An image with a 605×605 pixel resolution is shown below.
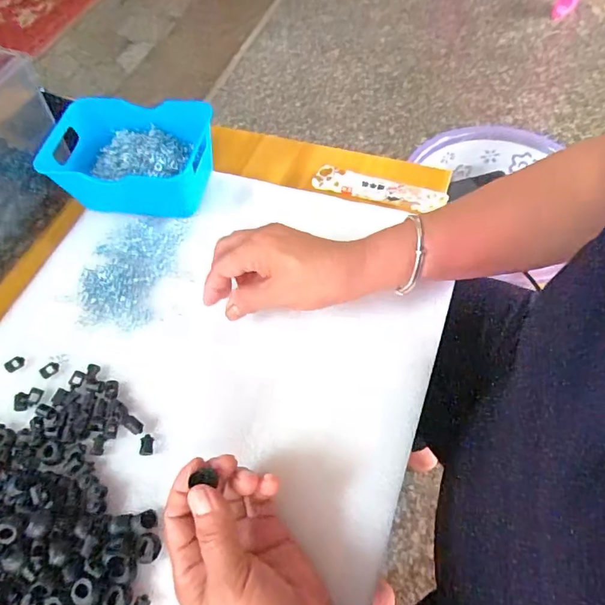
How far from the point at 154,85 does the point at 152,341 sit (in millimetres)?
1039

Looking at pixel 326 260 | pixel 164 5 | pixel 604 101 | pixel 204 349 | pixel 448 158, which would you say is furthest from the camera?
pixel 164 5

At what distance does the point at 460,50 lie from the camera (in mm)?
1309

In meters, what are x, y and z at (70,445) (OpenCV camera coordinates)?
(-0.175, 0.108, 0.348)

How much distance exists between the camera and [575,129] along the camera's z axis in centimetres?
118.0

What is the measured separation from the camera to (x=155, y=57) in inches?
47.24

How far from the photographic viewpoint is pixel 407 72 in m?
1.271

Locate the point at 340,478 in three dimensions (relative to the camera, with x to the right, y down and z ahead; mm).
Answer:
(27, 124, 326)

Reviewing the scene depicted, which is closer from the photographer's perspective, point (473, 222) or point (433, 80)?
point (473, 222)

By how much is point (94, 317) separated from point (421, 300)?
28.6 cm

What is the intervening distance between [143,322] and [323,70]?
1.094m

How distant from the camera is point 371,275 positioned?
341 mm

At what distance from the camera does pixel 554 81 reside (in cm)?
127.1

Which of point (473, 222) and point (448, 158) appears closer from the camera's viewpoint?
point (473, 222)

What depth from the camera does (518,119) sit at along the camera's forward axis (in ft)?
3.961

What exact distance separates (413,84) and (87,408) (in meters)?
1.210

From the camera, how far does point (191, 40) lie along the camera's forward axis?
132.9 cm

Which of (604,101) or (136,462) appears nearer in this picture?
(136,462)

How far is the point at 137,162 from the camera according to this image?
1.450 ft

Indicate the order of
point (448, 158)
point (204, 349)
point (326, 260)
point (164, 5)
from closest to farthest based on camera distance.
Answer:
point (326, 260)
point (204, 349)
point (448, 158)
point (164, 5)

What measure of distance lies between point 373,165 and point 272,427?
303 mm

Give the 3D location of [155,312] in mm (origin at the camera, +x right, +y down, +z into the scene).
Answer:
(-130, 9, 405)

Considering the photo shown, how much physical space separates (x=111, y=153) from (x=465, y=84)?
3.703ft
